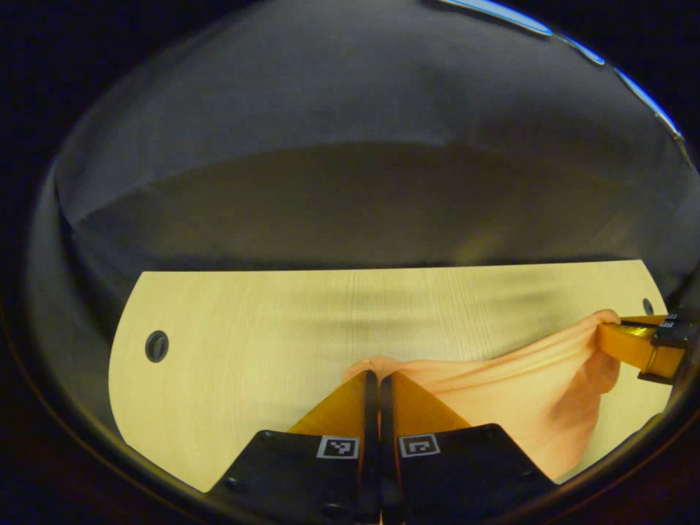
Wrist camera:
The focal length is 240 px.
- What margin of depth does the spot at x=417, y=340 have over the spot at x=457, y=375?
- 5.0 centimeters
- What margin of depth does the spot at x=510, y=281 have over the spot at x=510, y=182?
- 8.1 centimeters
- Can you estimate how far the spot at x=551, y=227 is from the spot at x=457, y=375?
- 28.9 centimeters
- distance from the spot at x=554, y=230 to the spot at x=403, y=331?
- 30.3 centimeters
- How much distance lies between the spot at x=510, y=281 and the spot at x=417, y=340, point to point?
- 18.5 centimeters
- What's the distance to the spot at x=554, y=230 from the camera position?
- 25.7 centimeters
